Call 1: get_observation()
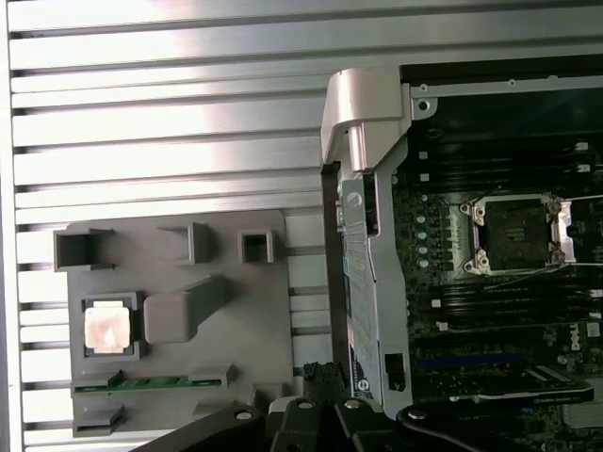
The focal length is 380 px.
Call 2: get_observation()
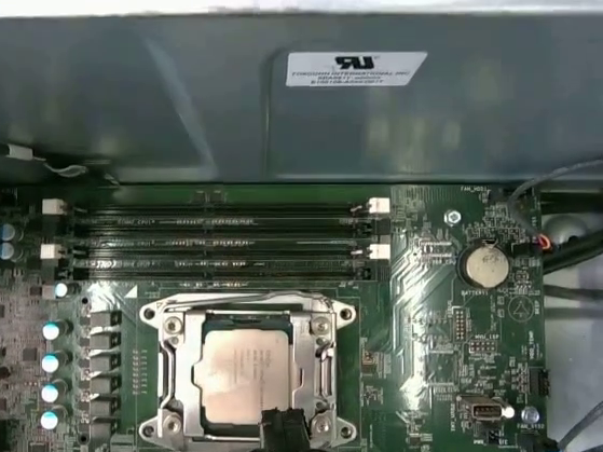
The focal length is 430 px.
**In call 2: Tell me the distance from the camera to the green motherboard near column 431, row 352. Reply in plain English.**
That's 20.4 cm.

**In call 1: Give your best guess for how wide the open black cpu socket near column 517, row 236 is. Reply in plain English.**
My estimate is 5.8 cm.

